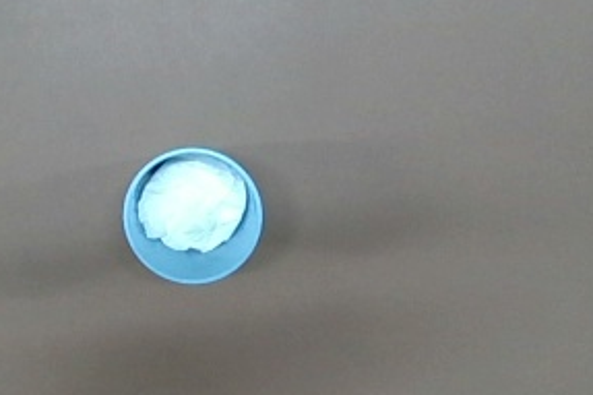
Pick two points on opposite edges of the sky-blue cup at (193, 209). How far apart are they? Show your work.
True size ≈ 9.0 cm
Endpoints: (193, 147), (193, 284)
Size in pixels = 284 − 147 = 137 px
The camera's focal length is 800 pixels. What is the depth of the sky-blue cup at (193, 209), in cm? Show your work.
Distance = focal length × true size ÷ size in pixels = 800 × 9.0 ÷ 137 = 52.6 cm
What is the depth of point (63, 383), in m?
0.574
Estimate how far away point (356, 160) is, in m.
0.550
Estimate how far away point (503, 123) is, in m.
0.546
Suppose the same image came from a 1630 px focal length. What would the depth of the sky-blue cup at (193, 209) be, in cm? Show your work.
Distance = focal length × true size ÷ size in pixels = 1630 × 9.0 ÷ 137 = 107.1 cm
